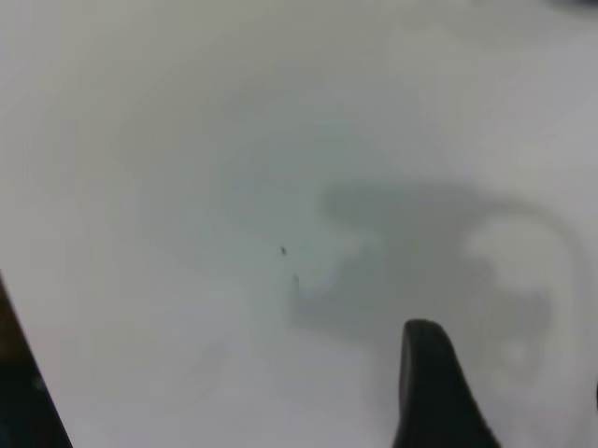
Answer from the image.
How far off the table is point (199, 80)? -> 0.000 meters
